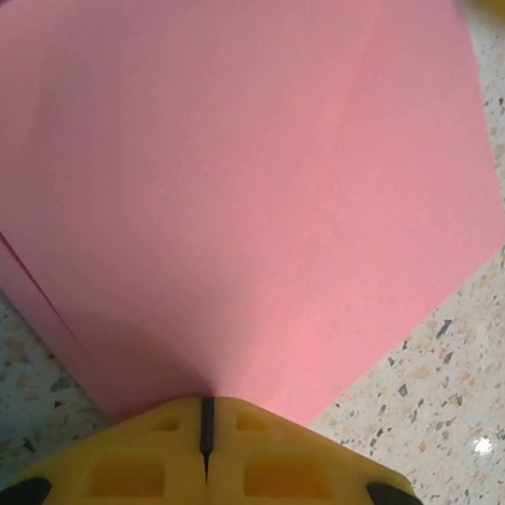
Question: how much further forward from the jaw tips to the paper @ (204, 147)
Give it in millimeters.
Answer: 11 mm

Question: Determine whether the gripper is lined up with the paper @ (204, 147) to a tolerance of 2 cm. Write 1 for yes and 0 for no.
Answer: 0

